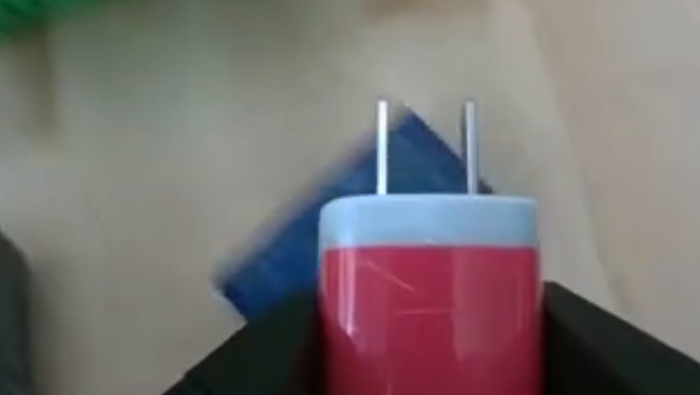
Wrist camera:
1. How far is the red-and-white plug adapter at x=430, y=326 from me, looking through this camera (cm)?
8.6cm.
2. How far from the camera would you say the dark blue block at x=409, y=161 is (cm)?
16.8cm.
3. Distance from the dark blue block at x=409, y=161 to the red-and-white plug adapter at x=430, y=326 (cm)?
8.6cm.
